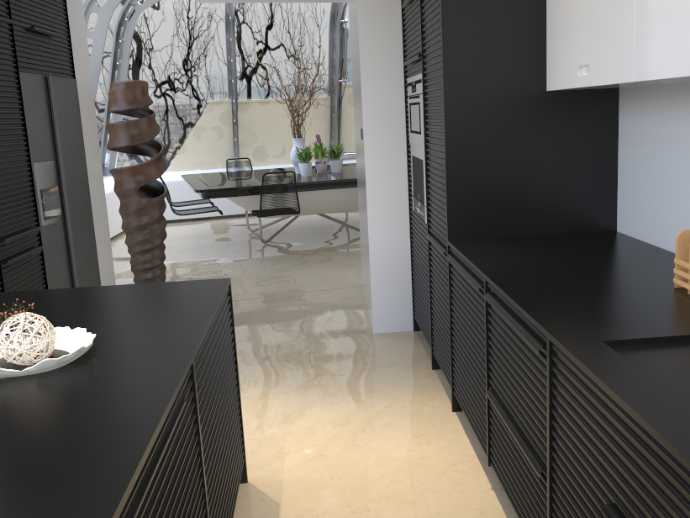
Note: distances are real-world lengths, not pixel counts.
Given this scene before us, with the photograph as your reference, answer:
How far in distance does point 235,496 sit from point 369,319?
9.01 ft

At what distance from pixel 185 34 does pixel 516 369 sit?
9.39 metres

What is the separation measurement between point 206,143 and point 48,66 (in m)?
6.30

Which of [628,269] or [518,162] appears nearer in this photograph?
[628,269]

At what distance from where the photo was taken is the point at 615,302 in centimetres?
225

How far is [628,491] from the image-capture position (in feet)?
5.02

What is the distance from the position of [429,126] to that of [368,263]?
4.90 feet

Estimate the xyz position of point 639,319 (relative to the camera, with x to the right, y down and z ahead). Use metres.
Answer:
(0.83, 0.17, 2.07)

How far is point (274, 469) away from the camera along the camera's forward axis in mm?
3167

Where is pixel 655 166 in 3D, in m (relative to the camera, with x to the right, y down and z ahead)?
(1.30, -0.38, 3.07)

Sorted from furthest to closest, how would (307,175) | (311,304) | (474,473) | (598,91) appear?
(307,175)
(311,304)
(598,91)
(474,473)

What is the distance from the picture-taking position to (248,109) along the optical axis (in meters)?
11.3

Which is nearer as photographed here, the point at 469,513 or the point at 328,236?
the point at 469,513

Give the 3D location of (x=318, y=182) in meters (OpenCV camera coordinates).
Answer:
(-0.29, -0.82, 8.10)

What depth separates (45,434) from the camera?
1.53 m

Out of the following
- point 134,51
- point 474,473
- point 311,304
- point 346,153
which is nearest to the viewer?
point 474,473

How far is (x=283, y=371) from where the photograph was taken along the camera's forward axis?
4382 mm

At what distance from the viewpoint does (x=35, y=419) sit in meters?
1.61

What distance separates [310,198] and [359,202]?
242 cm

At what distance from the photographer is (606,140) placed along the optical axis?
342cm

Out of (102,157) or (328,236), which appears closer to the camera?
(328,236)

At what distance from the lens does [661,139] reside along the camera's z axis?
118 inches

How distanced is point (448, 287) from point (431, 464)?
85 cm
